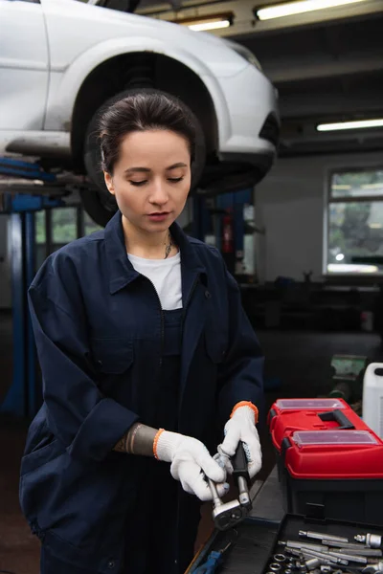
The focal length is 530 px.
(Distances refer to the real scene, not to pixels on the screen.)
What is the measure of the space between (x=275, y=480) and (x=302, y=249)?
29.0ft

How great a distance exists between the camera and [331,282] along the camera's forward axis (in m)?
9.71

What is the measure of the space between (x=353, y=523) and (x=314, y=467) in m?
0.12

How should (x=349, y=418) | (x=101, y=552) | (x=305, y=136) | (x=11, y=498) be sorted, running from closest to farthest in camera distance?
(x=101, y=552) → (x=349, y=418) → (x=11, y=498) → (x=305, y=136)

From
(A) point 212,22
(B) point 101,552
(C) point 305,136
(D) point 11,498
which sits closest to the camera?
(B) point 101,552

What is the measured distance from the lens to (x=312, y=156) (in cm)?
989

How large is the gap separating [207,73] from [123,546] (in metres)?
2.41

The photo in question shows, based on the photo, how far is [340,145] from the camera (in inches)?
376

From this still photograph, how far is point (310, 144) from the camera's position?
377 inches

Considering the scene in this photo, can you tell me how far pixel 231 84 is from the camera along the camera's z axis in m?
2.87

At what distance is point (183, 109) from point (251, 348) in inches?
21.6

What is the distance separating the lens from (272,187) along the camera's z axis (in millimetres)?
10078

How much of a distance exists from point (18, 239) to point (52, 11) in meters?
1.92

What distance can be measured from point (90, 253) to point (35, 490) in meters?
0.50

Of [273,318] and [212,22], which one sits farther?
[273,318]

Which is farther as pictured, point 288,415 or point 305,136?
point 305,136

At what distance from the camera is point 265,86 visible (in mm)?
3074

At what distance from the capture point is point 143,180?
100cm

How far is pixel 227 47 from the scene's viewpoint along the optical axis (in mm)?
2980

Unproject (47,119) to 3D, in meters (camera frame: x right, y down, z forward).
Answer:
(-0.73, -0.85, 2.69)

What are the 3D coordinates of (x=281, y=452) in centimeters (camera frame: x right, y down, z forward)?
(19, 36, 116)

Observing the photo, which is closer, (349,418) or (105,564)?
(105,564)

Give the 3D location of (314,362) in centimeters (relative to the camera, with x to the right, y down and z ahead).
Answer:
(139, 85, 602)
